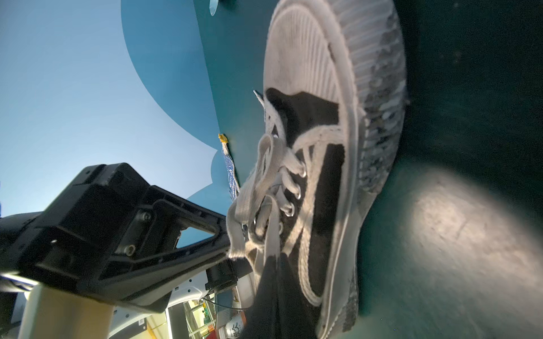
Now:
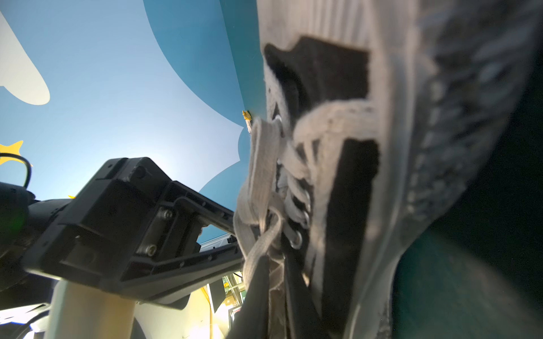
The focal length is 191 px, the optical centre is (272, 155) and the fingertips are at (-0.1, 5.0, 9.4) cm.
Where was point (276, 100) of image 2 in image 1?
[275, 124]
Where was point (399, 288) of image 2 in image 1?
[361, 260]
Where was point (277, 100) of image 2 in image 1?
[276, 124]
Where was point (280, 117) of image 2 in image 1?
[278, 135]
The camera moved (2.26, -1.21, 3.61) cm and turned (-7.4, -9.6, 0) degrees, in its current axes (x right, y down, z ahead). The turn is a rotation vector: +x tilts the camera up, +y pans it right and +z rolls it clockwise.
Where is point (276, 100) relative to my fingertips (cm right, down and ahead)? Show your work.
Match in image 1: (275, 124)
Lens distortion: small
With the camera's turn undone = (275, 124) rotated by (7.4, 9.6, 0) degrees = (308, 97)
Disparity in x = 308 − 276 = 32 px
Pixels from centre = 308 − 272 = 36 px
Depth = (focal length × move right − pixels from centre × move ahead) ÷ disparity = (191 × 2.26 − 36 × 3.61) ÷ 32 = (431.66 − 129.96) ÷ 32 = 301.7 ÷ 32 = 9.4 cm
Right of the camera ≈ 0.2 cm
Down from the camera ≈ -2.5 cm
Offset = (right, down, depth) − fingertips = (0.2, -2.5, 9.4) − (-0.1, 5.0, 9.4) = (0.3, -7.5, 0.0) cm
Would closing now pinch that exact spot? no
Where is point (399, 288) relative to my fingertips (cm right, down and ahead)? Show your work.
Match in image 1: (361, 260)
Lens distortion: small
With the camera's turn undone = (361, 260) rotated by (7.4, 9.6, 0) degrees = (396, 238)
Disparity in y = 238 − 288 = -50 px
Pixels from centre = 238 − 155 = 83 px
Depth = (focal length × move down − pixels from centre × move ahead) ÷ disparity = (191 × (-1.21) − 83 × 3.61) ÷ (-50) = (-231.11 − 299.63) ÷ (-50) = -530.74 ÷ (-50) = 10.6 cm
Right of the camera ≈ 7.0 cm
Down from the camera ≈ 6.9 cm
Offset = (right, down, depth) − fingertips = (7.0, 6.9, 10.6) − (-0.1, 5.0, 9.4) = (7.1, 1.9, 1.2) cm
Would closing now pinch that exact spot? no
